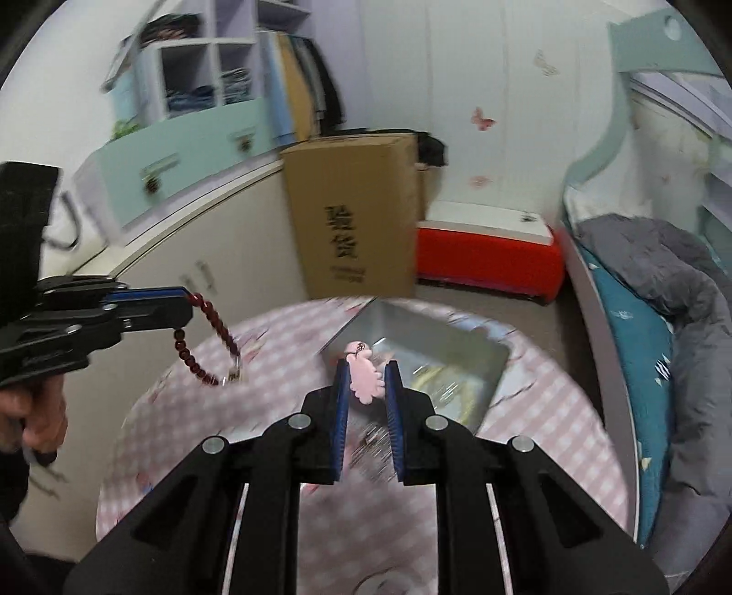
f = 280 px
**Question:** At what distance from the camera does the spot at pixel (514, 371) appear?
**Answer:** 26.5 centimetres

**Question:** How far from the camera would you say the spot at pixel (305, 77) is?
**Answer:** 96.0 centimetres

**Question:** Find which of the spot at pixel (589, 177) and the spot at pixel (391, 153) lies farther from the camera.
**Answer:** the spot at pixel (589, 177)

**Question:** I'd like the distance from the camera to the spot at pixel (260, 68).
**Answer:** 80.4 centimetres

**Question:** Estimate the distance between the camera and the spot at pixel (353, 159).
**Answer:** 83.6 centimetres

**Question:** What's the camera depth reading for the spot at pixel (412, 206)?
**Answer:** 108.5 centimetres

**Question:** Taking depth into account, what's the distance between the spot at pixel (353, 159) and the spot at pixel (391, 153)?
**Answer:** 12.9 centimetres

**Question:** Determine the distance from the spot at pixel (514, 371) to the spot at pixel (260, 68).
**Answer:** 128.6 centimetres

